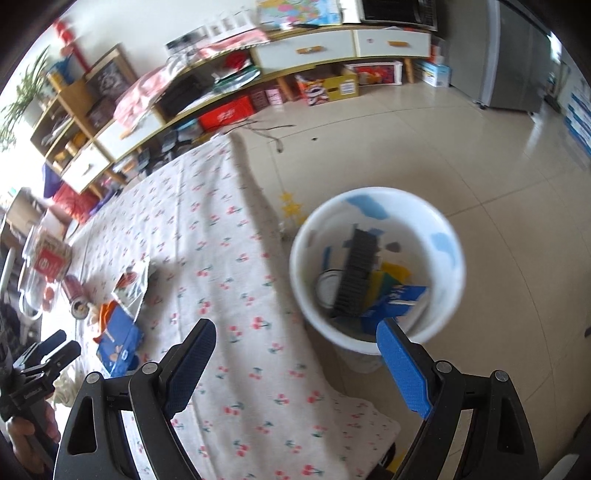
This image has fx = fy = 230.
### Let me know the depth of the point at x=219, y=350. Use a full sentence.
Relative to the camera, the point at x=219, y=350 sits at a depth of 19.9 cm.

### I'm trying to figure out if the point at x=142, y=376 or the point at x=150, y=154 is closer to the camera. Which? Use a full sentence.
Between the point at x=150, y=154 and the point at x=142, y=376, the nearer to the camera turns out to be the point at x=142, y=376.

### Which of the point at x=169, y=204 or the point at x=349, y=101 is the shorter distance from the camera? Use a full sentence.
Between the point at x=169, y=204 and the point at x=349, y=101, the one more in the foreground is the point at x=169, y=204.

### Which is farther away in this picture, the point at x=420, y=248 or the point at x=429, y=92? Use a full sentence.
Between the point at x=420, y=248 and the point at x=429, y=92, the object deeper in the scene is the point at x=429, y=92.

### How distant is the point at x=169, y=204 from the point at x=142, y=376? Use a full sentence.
The point at x=142, y=376 and the point at x=169, y=204 sit about 31.9 cm from each other.

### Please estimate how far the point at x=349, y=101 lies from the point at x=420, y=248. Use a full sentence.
As the crow flies, the point at x=349, y=101 to the point at x=420, y=248 is 97.4 cm.

